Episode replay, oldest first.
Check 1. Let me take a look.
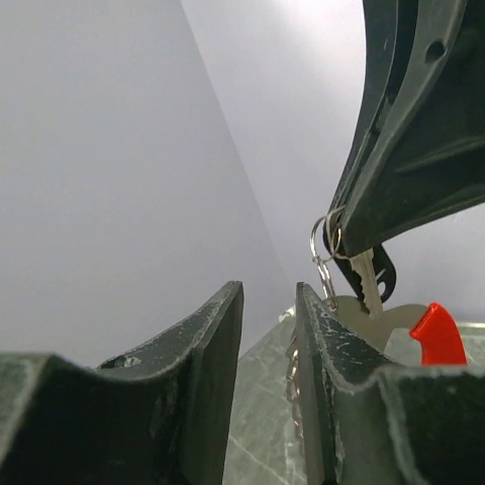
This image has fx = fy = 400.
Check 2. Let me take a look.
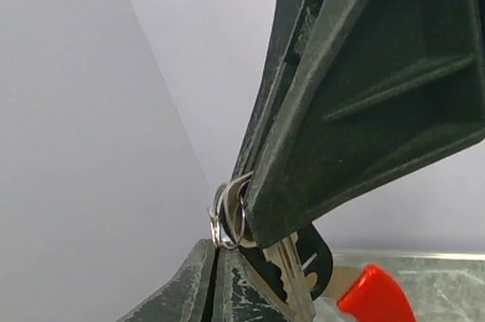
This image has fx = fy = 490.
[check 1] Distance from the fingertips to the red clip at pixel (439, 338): 0.08 m.
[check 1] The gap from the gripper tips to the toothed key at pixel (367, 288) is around 0.03 m.
